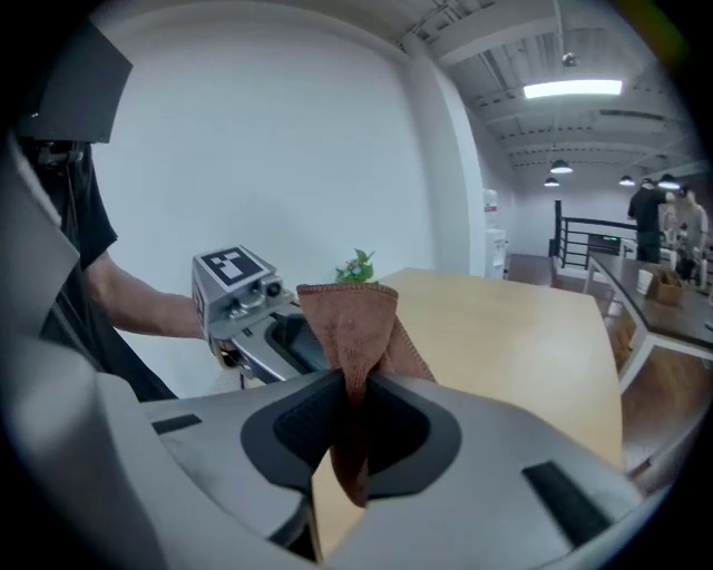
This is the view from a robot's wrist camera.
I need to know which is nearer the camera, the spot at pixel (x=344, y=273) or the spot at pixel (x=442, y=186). the spot at pixel (x=344, y=273)
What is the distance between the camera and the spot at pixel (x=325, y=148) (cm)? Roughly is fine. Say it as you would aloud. sixty-six centimetres
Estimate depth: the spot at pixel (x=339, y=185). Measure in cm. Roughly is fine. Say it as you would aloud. seventy-four centimetres
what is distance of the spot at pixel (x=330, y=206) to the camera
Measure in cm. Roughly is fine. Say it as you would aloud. seventy-three centimetres
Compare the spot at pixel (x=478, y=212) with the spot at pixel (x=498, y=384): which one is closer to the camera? the spot at pixel (x=498, y=384)
